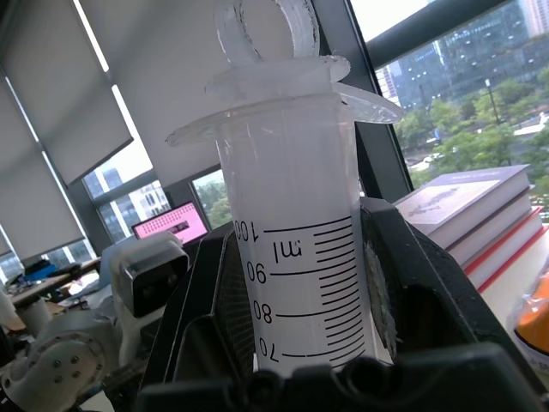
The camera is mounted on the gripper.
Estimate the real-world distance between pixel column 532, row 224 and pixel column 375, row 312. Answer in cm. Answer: 55.9 cm.
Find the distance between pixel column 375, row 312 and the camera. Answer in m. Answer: 0.084 m.
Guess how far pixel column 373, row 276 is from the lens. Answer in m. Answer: 0.081 m.
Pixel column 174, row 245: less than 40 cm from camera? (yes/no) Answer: Yes.
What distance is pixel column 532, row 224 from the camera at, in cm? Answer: 50.5 cm.
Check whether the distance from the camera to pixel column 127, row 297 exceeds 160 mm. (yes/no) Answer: Yes.
